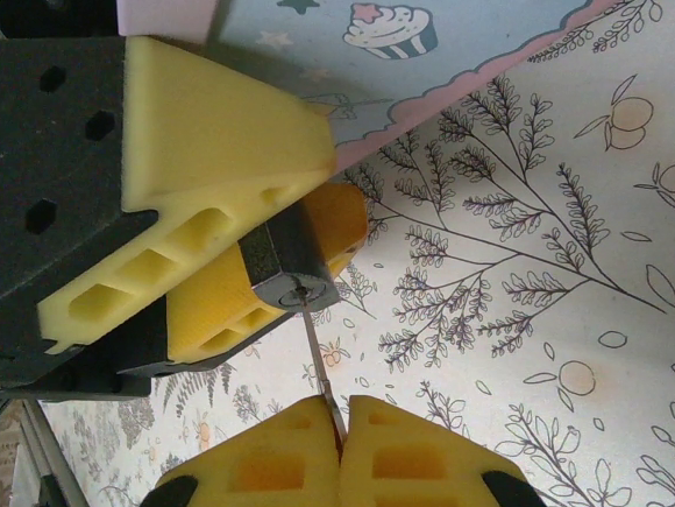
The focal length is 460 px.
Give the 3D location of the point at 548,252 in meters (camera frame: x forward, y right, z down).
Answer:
(0.128, 0.060, 0.000)

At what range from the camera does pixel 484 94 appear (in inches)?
5.80

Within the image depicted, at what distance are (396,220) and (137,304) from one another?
0.346ft

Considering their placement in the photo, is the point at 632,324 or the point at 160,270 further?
the point at 632,324

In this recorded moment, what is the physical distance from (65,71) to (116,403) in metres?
0.365

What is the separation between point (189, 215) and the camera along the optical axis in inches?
2.93

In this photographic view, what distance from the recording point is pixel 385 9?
0.259 ft

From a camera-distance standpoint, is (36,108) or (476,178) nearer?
(36,108)

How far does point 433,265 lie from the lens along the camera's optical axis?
0.156 meters

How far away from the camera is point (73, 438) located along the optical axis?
1.496 ft

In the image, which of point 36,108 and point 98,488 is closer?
point 36,108

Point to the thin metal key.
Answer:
[318,356]

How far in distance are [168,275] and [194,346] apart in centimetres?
3.9

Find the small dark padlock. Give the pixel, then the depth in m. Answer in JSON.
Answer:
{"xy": [288, 267], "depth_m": 0.092}

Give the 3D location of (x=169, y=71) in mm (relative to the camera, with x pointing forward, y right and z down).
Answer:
(74, -28, -30)

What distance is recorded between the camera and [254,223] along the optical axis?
89 millimetres

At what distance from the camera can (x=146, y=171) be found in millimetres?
66

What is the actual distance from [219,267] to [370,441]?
2.23 inches

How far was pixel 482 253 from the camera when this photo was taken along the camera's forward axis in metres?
0.143
